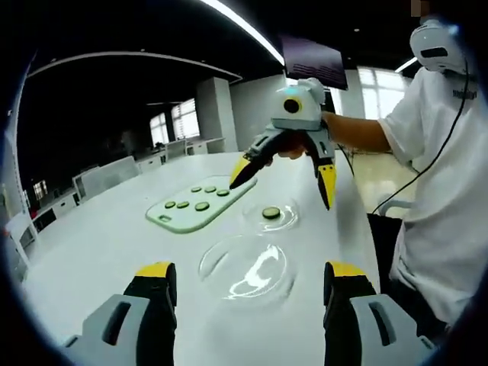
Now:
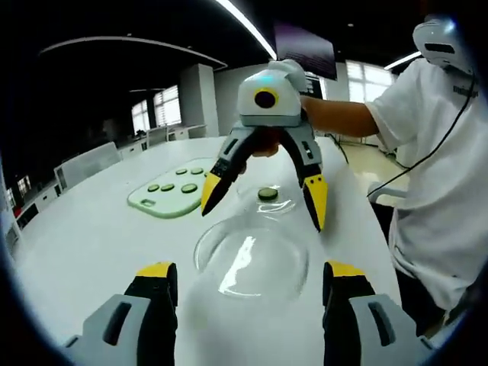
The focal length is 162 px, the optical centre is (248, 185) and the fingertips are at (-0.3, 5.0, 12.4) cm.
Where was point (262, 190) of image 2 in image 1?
[266, 209]
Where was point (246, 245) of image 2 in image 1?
[245, 259]
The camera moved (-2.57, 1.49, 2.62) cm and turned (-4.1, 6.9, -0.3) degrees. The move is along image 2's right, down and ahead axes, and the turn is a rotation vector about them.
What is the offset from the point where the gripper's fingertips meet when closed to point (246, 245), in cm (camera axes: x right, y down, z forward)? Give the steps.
Match in image 1: (245, 259)
Lens distortion: small
Corrected for the turn = (245, 259) rotated by (4.1, -6.9, 0.3) degrees = (225, 246)
Parallax in x = 225 - 246 = -21 px
Pixels from centre = 225 - 248 = -23 px
Depth = (focal length · move right - pixels from centre · move ahead) / parallax = (162 · (-2.57) - (-23) · 2.62) / (-21) = (-416.34 - (-60.26)) / (-21) = -356.08 / (-21) = 17.0 cm
Right of the camera ≈ -0.3 cm
Down from the camera ≈ 6.6 cm
From the fingertips = (right, down, depth) - fingertips = (-0.3, 6.6, 17.0) - (-0.3, 5.0, 12.4) = (0.0, 1.6, 4.6) cm
Is that point where the fingertips would close? no
